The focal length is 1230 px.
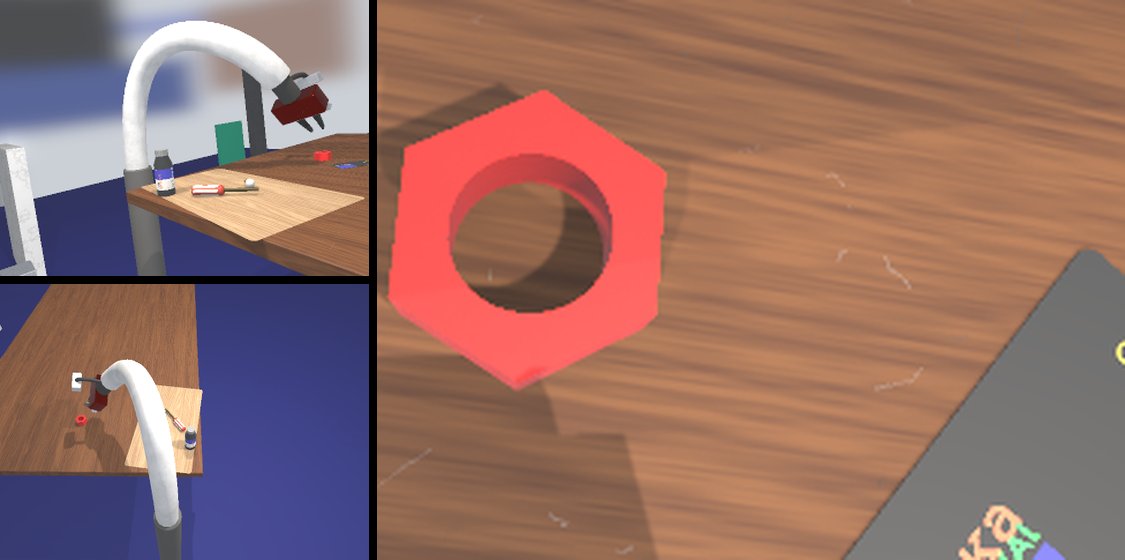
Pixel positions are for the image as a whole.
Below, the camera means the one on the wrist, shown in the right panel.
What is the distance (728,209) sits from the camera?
212 mm

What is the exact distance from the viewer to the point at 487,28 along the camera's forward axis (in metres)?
0.208

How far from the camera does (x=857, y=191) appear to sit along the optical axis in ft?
0.710

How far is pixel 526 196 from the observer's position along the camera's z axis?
0.205 metres

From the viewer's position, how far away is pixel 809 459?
208 millimetres

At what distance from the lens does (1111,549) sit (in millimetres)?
215

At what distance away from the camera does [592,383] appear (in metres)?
0.203
